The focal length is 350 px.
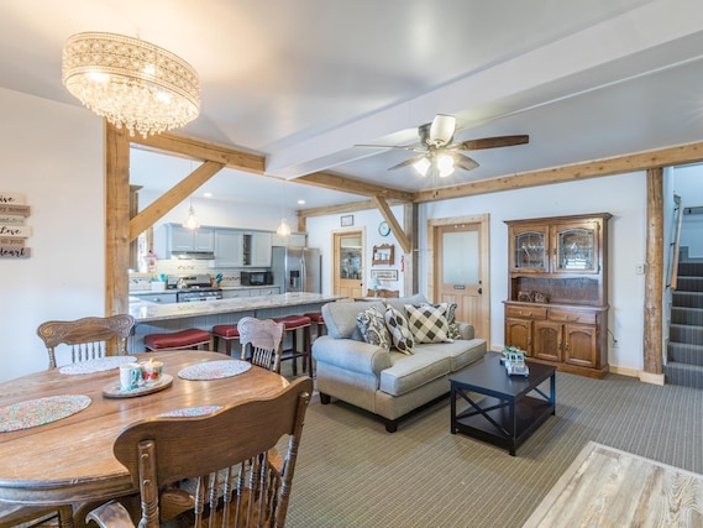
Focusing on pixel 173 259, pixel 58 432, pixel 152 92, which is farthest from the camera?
pixel 173 259

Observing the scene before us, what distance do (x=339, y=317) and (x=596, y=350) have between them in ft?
10.1

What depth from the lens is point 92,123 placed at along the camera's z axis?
3.03 metres

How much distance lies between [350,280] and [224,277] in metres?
2.51

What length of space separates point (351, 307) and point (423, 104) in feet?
6.49

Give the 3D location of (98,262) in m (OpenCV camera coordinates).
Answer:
(-2.11, -0.01, 3.05)

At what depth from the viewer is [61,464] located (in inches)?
43.1

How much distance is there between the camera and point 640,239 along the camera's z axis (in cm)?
405

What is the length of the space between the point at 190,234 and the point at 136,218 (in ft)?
10.1

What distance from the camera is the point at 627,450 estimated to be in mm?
2486

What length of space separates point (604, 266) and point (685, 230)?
3.43 meters

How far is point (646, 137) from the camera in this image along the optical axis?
339cm

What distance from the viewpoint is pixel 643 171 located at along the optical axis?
3973 mm

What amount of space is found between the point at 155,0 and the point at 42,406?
190cm

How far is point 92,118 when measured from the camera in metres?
3.03

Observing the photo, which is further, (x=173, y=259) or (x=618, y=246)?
(x=173, y=259)

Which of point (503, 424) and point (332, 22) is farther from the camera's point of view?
point (503, 424)

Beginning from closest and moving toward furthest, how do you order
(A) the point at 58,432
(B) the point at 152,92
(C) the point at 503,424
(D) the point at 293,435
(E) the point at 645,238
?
1. (D) the point at 293,435
2. (A) the point at 58,432
3. (B) the point at 152,92
4. (C) the point at 503,424
5. (E) the point at 645,238

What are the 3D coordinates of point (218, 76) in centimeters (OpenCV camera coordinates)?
(-89, -126, 242)

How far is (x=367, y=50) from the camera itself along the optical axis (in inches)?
82.0

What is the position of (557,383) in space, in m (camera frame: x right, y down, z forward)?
(2.32, 1.34, 3.87)

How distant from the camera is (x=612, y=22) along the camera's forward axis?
69.1 inches

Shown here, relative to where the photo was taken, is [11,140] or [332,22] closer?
[332,22]
